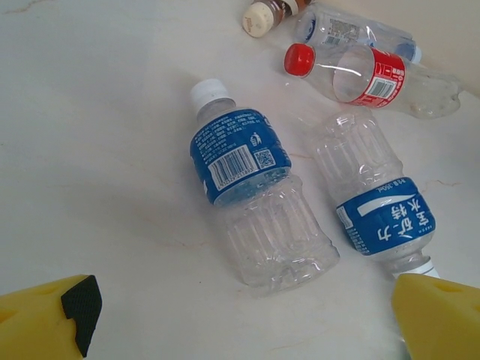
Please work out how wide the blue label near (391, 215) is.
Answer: 4.5 cm
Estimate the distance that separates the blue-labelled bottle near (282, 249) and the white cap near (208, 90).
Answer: 12.6 cm
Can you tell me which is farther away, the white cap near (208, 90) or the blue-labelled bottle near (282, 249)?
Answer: the white cap
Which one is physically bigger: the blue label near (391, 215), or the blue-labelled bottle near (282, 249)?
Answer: the blue-labelled bottle
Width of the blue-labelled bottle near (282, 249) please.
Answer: 6.0 cm
